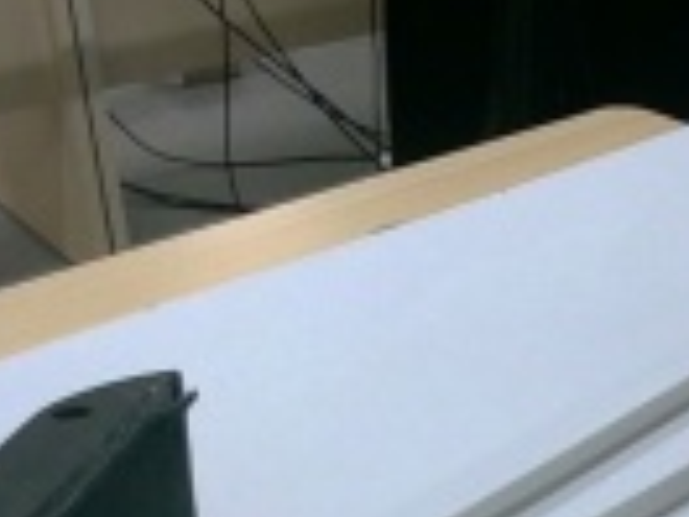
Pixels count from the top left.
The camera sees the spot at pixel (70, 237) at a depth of 1933 mm.
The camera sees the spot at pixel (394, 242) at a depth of 541 mm.
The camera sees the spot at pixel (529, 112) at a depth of 1510 mm.
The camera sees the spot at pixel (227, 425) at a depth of 417 mm.
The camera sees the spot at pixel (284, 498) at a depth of 378 mm.
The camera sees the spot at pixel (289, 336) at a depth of 469 mm.
